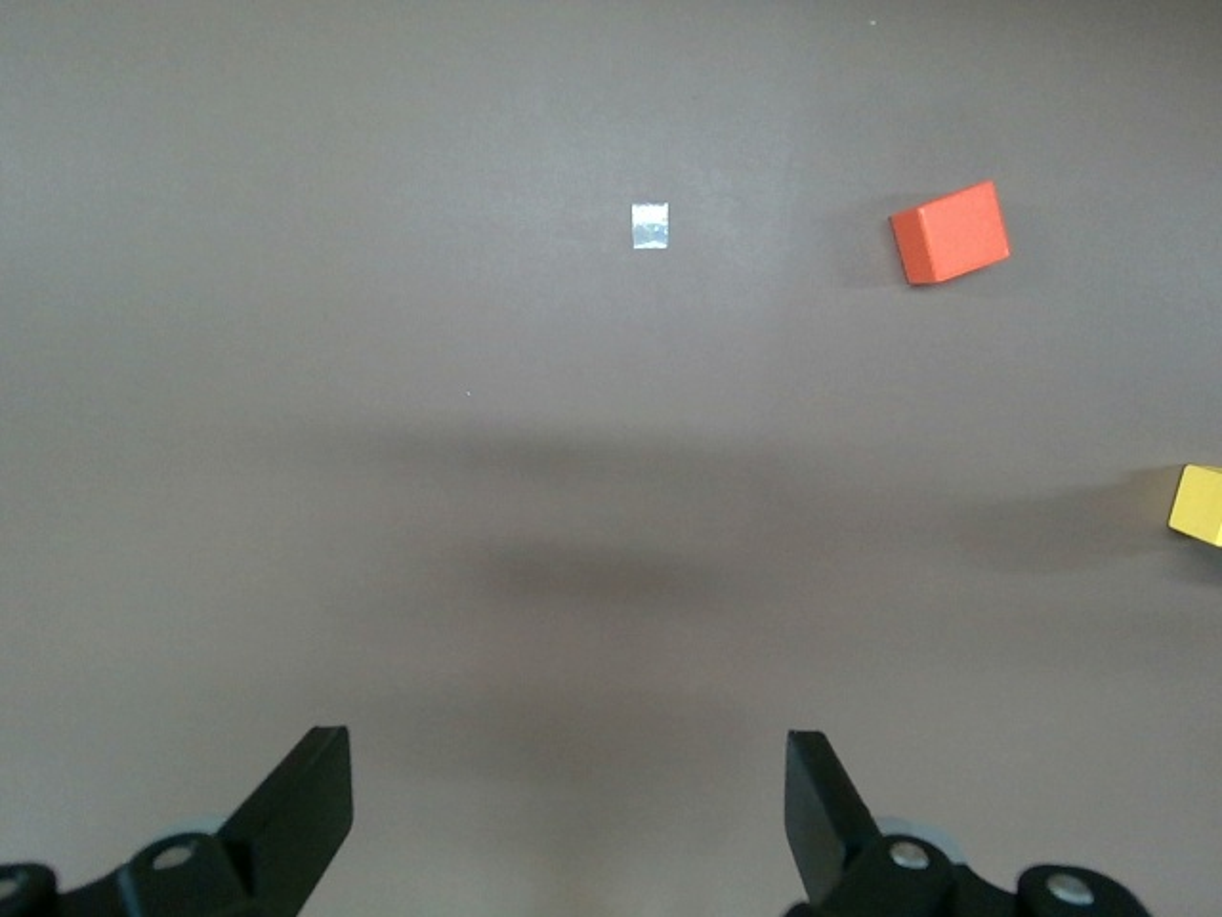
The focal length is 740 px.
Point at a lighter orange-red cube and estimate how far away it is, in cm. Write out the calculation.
Location: (949, 232)
Opposite edges: (938, 197), (964, 274)
Apparent size = sqrt((964 - 938)^2 + (274 - 197)^2) = 81 px
Actual size: about 5.1 cm
Depth = focal length * actual size / apparent size = 740 * 5.1 / 81 = 46.6 cm
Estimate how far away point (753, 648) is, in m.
0.575
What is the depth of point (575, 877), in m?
0.622
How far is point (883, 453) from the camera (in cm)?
54.1
